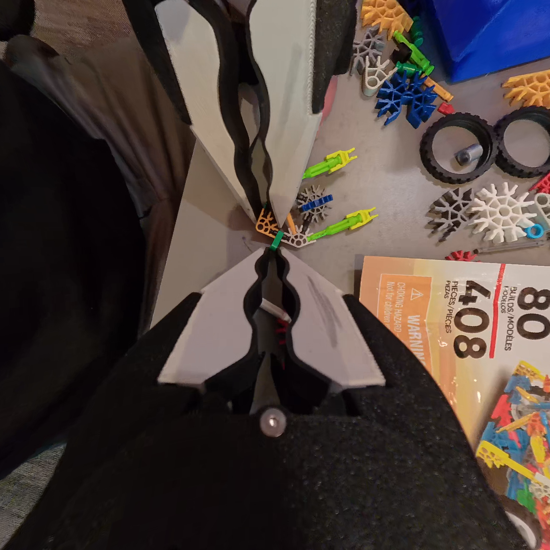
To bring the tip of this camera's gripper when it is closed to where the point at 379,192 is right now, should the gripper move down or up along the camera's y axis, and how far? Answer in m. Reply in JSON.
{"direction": "up", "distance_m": 0.041}

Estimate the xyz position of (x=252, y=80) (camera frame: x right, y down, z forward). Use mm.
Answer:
(-14, -122, 145)

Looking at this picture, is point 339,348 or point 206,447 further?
point 339,348

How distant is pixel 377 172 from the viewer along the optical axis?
0.155 metres

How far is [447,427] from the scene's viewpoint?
54mm

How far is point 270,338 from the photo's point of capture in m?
0.151

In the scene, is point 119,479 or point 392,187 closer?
point 119,479

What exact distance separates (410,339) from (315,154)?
0.135 meters

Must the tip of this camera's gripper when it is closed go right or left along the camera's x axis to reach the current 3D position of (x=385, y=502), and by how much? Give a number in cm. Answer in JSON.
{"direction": "right", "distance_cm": 1.9}

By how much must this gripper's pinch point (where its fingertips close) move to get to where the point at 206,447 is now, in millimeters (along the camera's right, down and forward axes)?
(-15, 50, -105)

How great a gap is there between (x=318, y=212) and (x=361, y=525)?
14.1 centimetres

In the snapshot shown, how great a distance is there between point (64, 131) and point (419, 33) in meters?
0.276

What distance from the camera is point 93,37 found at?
3.178ft

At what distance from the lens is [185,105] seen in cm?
11.1

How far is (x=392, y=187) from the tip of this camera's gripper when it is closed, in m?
0.090

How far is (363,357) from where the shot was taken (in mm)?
71

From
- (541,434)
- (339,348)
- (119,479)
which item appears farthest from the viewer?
(541,434)

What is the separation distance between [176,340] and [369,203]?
0.141 m

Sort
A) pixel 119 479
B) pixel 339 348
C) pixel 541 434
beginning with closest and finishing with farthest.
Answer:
pixel 119 479, pixel 339 348, pixel 541 434

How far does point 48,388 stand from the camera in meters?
0.146

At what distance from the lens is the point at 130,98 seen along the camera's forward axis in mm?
254

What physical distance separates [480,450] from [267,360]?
13.7 cm

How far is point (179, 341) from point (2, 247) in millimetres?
139

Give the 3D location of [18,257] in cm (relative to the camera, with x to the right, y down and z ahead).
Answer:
(-15.0, -1.0, 13.5)

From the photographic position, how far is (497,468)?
13.7 centimetres

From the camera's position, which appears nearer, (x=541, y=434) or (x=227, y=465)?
(x=227, y=465)

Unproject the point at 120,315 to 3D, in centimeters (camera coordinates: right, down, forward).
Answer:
(-12.8, 3.4, 19.2)
